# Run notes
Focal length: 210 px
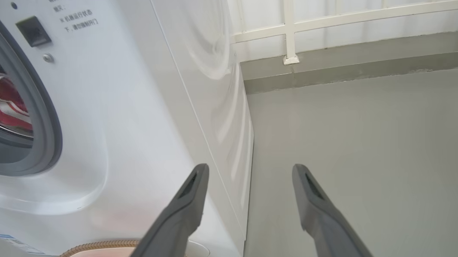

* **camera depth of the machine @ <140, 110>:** 20 centimetres.
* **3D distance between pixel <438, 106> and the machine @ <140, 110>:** 87 centimetres.
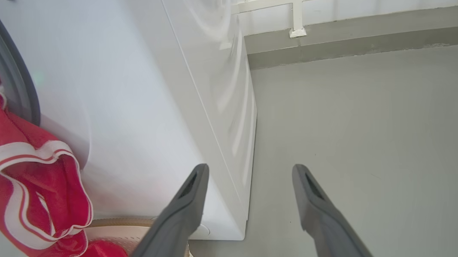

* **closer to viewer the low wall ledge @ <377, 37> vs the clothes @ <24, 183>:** The clothes.
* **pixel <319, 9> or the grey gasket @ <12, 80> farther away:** Pixel <319, 9>.
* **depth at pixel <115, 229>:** 35 centimetres.
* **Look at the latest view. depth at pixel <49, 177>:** 25 centimetres.
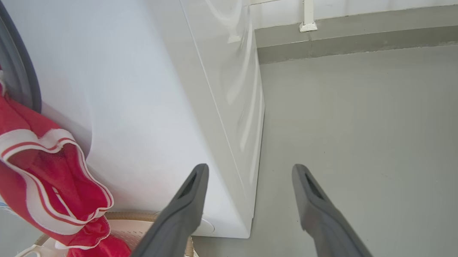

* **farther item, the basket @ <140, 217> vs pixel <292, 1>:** Pixel <292, 1>.
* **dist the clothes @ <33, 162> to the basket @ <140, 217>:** 16 centimetres.
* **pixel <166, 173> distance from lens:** 25 centimetres.
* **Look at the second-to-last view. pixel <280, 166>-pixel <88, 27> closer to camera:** Pixel <88, 27>.
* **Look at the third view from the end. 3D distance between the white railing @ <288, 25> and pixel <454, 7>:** 67 centimetres.
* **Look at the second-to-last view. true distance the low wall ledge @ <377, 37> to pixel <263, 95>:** 49 centimetres.
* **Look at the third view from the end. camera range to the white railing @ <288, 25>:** 88 centimetres.
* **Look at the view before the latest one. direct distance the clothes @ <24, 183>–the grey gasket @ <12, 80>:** 11 centimetres.
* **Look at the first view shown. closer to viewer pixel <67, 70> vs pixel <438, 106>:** Pixel <67, 70>.
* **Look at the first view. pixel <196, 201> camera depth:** 7 centimetres.
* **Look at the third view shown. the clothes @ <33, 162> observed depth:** 23 centimetres.
